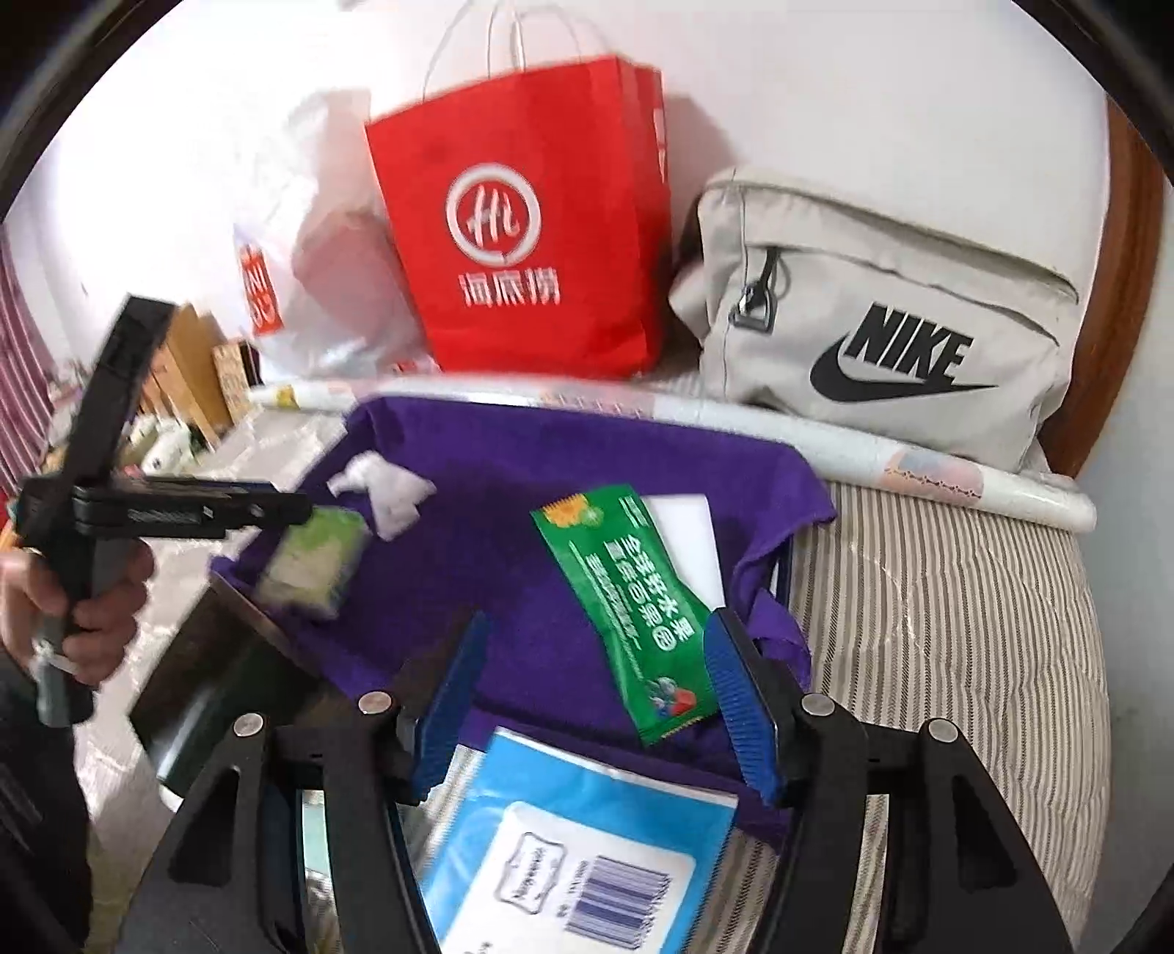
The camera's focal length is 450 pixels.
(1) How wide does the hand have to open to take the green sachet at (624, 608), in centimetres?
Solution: The span of the green sachet at (624, 608) from edge to edge is 4.5 cm.
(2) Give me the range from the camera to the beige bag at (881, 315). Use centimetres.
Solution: Along the camera's viewing axis, the beige bag at (881, 315) is 23.5 cm out.
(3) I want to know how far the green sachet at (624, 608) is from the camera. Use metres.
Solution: The z-distance from the camera to the green sachet at (624, 608) is 0.195 m.
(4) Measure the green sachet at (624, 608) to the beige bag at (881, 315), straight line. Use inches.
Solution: The green sachet at (624, 608) and the beige bag at (881, 315) are 9.6 in apart.
